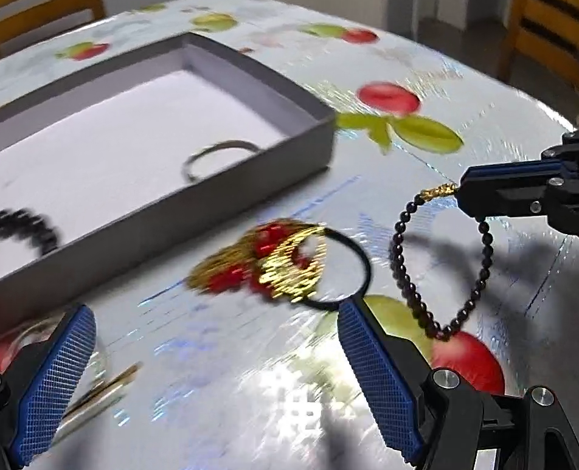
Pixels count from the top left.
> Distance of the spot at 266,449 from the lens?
12.3cm
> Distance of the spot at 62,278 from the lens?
14.5cm
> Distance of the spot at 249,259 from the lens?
17.6cm
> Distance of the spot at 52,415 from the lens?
7.3cm
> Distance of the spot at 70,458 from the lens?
11.0cm
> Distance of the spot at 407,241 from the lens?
18.9cm
